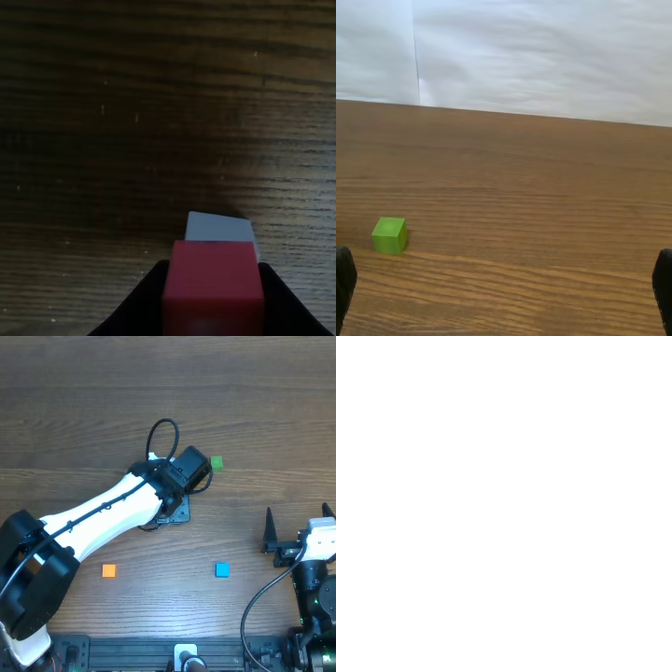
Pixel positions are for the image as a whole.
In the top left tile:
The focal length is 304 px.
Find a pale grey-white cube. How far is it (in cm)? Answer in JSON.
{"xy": [220, 227], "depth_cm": 12.0}
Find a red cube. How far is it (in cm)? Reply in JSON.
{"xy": [213, 279], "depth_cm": 8.2}
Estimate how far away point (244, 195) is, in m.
0.12
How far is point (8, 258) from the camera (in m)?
0.13
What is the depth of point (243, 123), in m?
0.12
